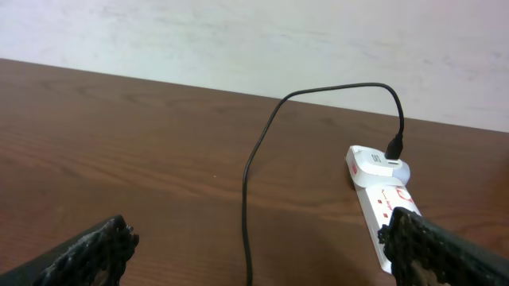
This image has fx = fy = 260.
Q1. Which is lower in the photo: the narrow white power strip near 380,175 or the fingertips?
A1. the fingertips

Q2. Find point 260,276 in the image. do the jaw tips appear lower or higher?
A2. higher

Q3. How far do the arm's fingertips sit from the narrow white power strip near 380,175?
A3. 0.282 m

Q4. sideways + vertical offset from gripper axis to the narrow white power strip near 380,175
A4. right 0.161 m, down 0.102 m

